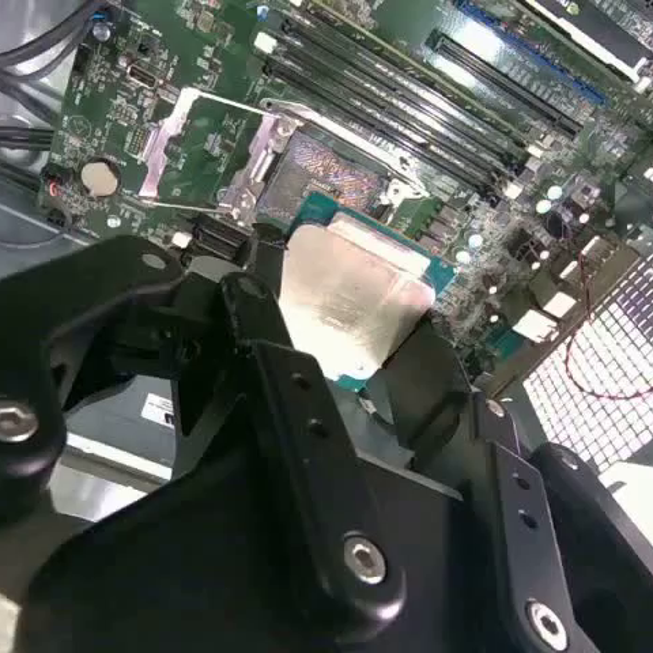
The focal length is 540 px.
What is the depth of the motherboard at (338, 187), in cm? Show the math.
Real size: about 31.8 cm
Opposite edges: (42, 187), (616, 187)
Size in pixels = 616 - 42 = 574 px
Distance from the camera = focal length * real size / size in pixels = 540 * 31.8 / 574 = 29.9 cm
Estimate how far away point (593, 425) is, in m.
0.275
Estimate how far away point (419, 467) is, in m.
0.119
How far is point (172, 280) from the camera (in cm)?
10.1
